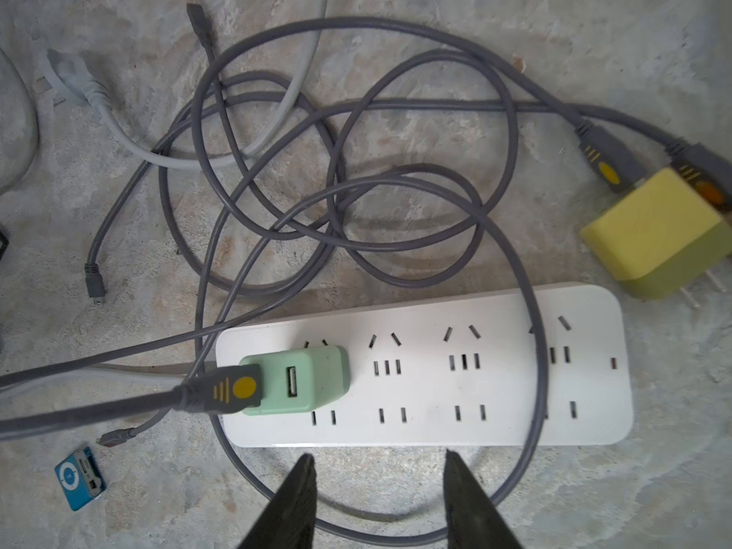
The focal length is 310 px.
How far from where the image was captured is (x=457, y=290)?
0.623ft

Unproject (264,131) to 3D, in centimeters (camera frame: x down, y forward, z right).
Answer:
(-9.2, 22.2, -7.0)

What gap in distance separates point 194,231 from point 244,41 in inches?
5.11

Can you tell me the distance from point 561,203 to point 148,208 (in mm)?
303

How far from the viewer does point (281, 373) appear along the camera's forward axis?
0.138 meters

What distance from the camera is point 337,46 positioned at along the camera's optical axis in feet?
0.722

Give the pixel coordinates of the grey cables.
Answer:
(339,190)

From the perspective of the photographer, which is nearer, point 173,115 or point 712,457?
point 712,457

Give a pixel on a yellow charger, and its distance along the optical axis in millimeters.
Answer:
(657, 234), 142 millimeters

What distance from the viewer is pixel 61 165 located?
29.0cm

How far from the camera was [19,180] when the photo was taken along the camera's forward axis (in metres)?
0.304

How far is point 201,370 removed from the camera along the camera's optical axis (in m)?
0.226

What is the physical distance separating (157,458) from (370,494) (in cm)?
18.2

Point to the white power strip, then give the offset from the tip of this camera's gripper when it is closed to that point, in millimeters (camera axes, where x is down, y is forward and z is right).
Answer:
(496,428), offset (20, 62, 65)

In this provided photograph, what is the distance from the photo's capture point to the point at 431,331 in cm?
16.6

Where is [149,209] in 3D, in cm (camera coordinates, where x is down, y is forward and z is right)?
(-4.9, 26.1, -17.7)

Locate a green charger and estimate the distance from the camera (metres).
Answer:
(301,379), 0.134 metres

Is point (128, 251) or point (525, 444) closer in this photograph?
point (525, 444)

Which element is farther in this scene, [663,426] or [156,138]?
[156,138]

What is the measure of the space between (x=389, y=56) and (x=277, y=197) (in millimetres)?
116

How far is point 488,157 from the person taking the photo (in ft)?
0.620
